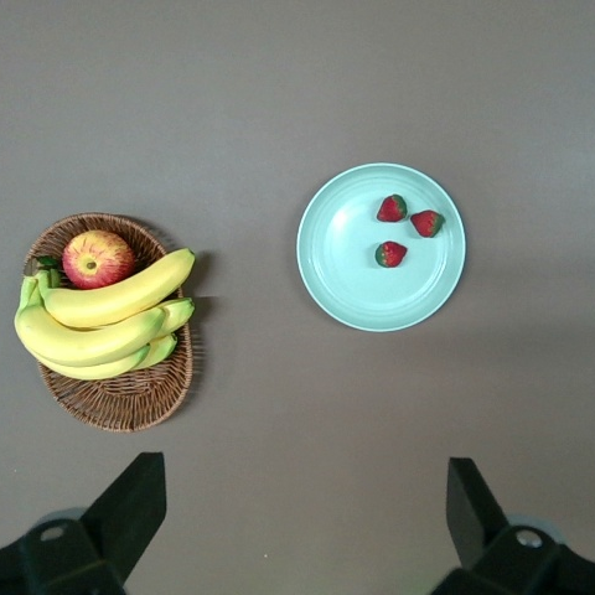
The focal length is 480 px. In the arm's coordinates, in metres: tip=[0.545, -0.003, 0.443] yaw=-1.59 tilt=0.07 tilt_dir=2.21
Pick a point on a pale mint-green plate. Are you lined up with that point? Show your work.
Pale mint-green plate: at (367, 296)
Spot straight below the gripper: (348, 306)
Gap right in the picture: about 0.024 m
Gap up in the picture: about 0.011 m
Picture right, in the arm's axes = (cos(yaw), sin(yaw)) = (cos(-1.59), sin(-1.59)) = (-0.019, -1.000)
Picture up, in the arm's axes = (-sin(yaw), cos(yaw)) = (1.000, -0.019)
Move = gap right * picture right + gap up * picture up = 0.024 * (-0.019, -1.000) + 0.011 * (1.000, -0.019) = (0.011, -0.024) m
New position = tip + move = (0.545, -0.003) + (0.011, -0.024) = (0.556, -0.027) m
Length of the move = sqrt(0.011^2 + (-0.024)^2) = 0.026 m
Lined up (within 0.02 m)? 0.026 >= 0.02, so no
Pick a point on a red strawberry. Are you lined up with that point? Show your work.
Red strawberry: at (389, 253)
Spot straight below the gripper: (348, 306)
Gap right in the picture: about 0.051 m
Gap up in the picture: about 0.066 m
Picture right, in the arm's axes = (cos(yaw), sin(yaw)) = (cos(-1.59), sin(-1.59)) = (-0.019, -1.000)
Picture up, in the arm's axes = (-sin(yaw), cos(yaw)) = (1.000, -0.019)
Move = gap right * picture right + gap up * picture up = 0.051 * (-0.019, -1.000) + 0.066 * (1.000, -0.019) = (0.065, -0.052) m
New position = tip + move = (0.545, -0.003) + (0.065, -0.052) = (0.610, -0.055) m
Length of the move = sqrt(0.065^2 + (-0.052)^2) = 0.083 m
Lined up (within 0.02 m)? 0.083 >= 0.02, so no
